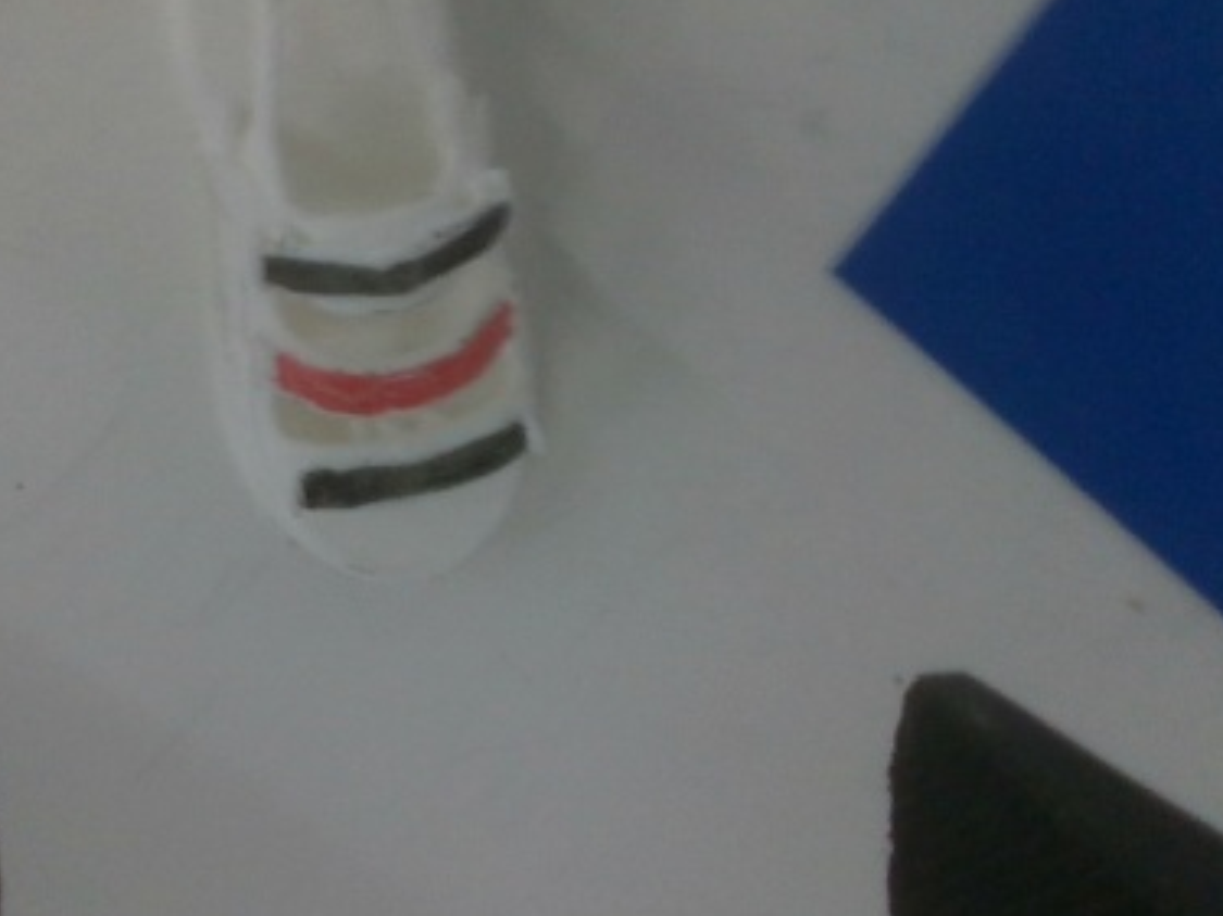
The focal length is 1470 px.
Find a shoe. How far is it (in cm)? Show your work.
Position in the image: (370, 324)
Edges: (221, 219), (506, 183)
Apparent span = √((506 − 221)² + (219 − 183)²) = 287 px
Real span ≈ 4.9 cm
Distance from the camera = focal length × real span ÷ apparent span = 1470 × 4.9 ÷ 287 = 25.1 cm
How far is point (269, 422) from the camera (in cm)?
25.5
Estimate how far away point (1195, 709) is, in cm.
33.9
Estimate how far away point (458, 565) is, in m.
0.30
